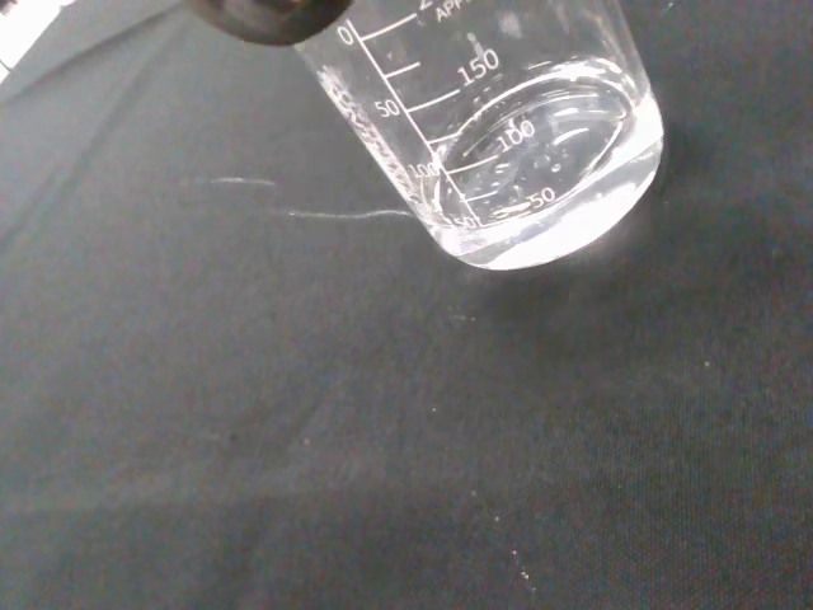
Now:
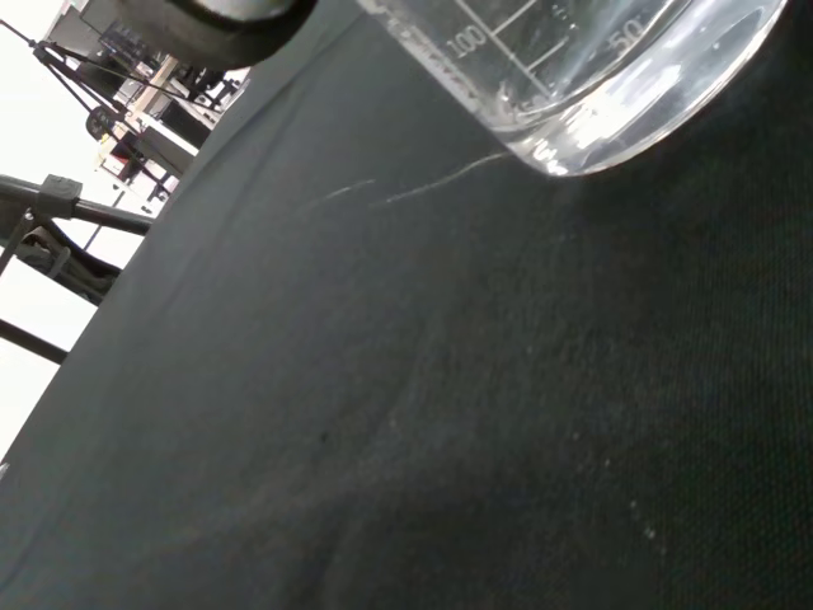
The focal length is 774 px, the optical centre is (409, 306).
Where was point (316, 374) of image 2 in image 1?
[220, 373]
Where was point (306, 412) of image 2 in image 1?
[212, 409]
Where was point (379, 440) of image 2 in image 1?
[294, 455]
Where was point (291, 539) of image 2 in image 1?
[207, 527]
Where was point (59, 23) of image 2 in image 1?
out of view
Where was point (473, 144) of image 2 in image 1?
[379, 190]
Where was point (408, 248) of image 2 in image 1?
[314, 273]
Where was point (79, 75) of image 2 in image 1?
out of view
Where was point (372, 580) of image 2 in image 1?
[295, 576]
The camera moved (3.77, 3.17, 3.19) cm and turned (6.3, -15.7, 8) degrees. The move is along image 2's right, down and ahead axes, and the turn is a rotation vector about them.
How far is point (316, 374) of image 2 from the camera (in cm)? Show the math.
In image 1: (220, 373)
Lens distortion: small
Without the rotation = (220, 373) rotated by (-6.3, 15.7, -8) degrees = (451, 468)
Shift in x = 451 - 316 = 135 px
Pixels from centre = 451 - 409 = 42 px
Depth = (focal length · move right - pixels from centre · move ahead) / shift = (774 · 3.77 - 42 · 3.19) / 135 = (2917.98 - 133.98) / 135 = 2784 / 135 = 20.6 cm
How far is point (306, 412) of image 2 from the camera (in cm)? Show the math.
In image 1: (212, 409)
Lens distortion: small
Without the rotation = (212, 409) rotated by (-6.3, 15.7, -8) degrees = (448, 505)
Shift in x = 448 - 306 = 142 px
Pixels from centre = 448 - 409 = 39 px
Depth = (focal length · move right - pixels from centre · move ahead) / shift = (774 · 3.77 - 39 · 3.19) / 142 = (2917.98 - 124.41) / 142 = 2793.57 / 142 = 19.7 cm
